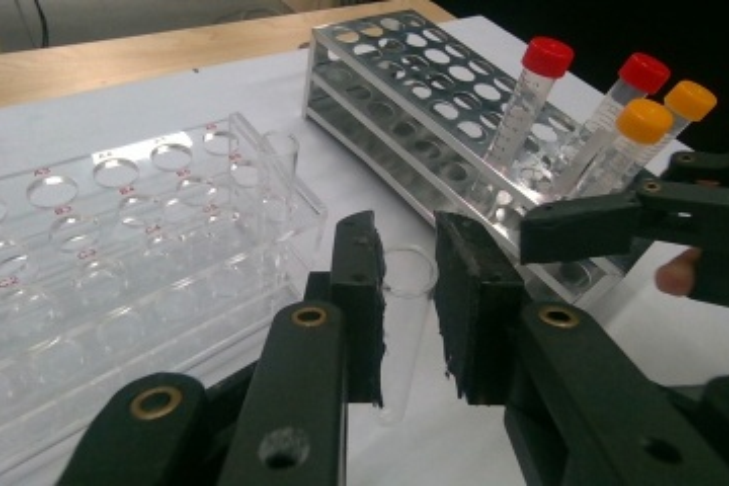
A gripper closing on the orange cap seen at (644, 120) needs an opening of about 2.0 cm.
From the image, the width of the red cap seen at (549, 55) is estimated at 2.0 cm.
